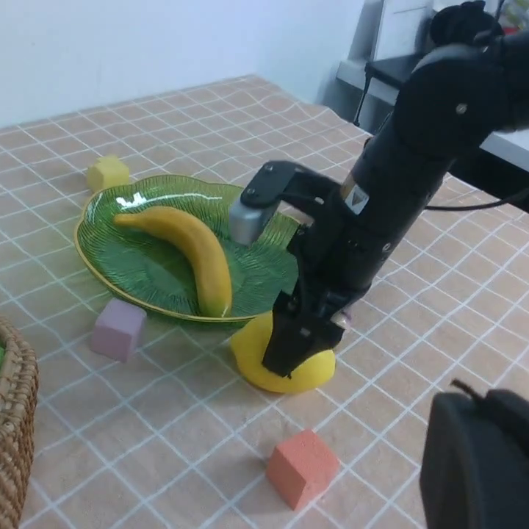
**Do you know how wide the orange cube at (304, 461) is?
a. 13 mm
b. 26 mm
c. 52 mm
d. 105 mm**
c. 52 mm

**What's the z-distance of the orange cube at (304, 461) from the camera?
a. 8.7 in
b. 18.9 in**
b. 18.9 in

